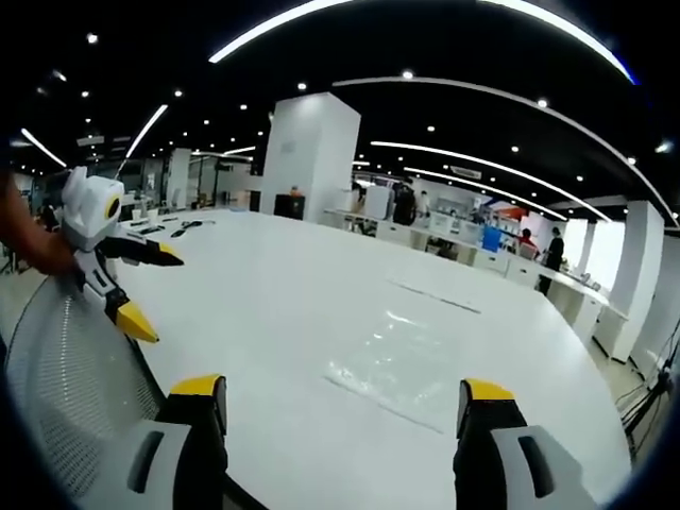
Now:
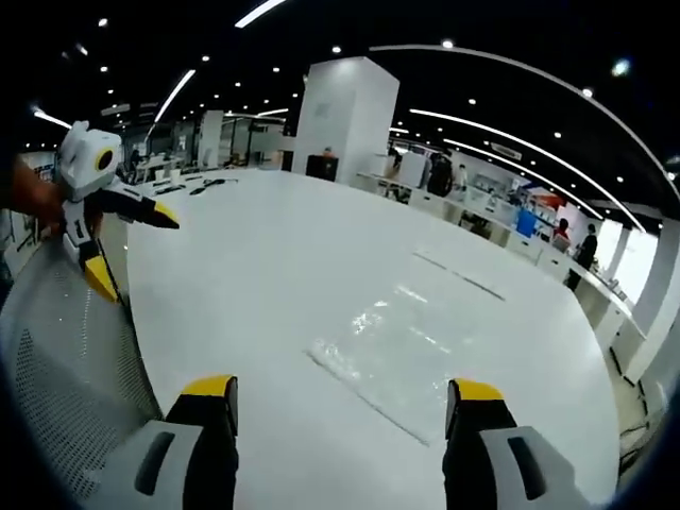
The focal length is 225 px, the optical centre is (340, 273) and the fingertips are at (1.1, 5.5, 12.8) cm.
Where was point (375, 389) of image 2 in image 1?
[389, 397]
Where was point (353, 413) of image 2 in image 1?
[376, 419]
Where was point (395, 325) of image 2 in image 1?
[392, 346]
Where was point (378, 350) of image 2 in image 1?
[384, 366]
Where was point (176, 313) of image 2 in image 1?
[190, 351]
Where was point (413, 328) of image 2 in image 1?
[409, 347]
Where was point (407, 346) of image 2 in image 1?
[408, 361]
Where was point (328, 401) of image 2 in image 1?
[353, 412]
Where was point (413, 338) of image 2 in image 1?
[411, 354]
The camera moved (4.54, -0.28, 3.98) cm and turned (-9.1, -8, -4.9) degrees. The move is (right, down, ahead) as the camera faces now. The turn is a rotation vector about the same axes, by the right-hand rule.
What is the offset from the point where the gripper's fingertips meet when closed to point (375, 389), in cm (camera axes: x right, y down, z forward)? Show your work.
Match in image 1: (389, 397)
Lens distortion: large, but it mostly cancels out here
With the camera's turn undone = (389, 397) rotated by (9.1, 8, 4.9) degrees = (409, 362)
Parallax in x = 409 − 375 = 34 px
Pixels from centre = 409 − 340 = 69 px
Depth = (focal length × move right − pixels from centre × move ahead) ÷ parallax = (225 × 4.54 − 69 × 3.98) ÷ 34 = (1021.5 − 274.62) ÷ 34 = 746.88 ÷ 34 = 22.0 cm
Right of the camera ≈ 3.7 cm
Down from the camera ≈ 12.7 cm
Offset = (right, down, depth) − fingertips = (3.7, 12.7, 22.0) − (1.1, 5.5, 12.8) = (2.6, 7.2, 9.2) cm
Between the fingers? no
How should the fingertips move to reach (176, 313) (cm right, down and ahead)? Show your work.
Match in image 1: (190, 351)
Lens distortion: too large to triangulate
Estimated depth ≈ 23.6 cm
Right of the camera ≈ -21.7 cm
Down from the camera ≈ 5.3 cm
Offset = (right, down, depth) − fingertips = (-21.7, 5.3, 23.6) − (1.1, 5.5, 12.8) = (-22.8, -0.2, 10.8) cm
Between the fingers? no
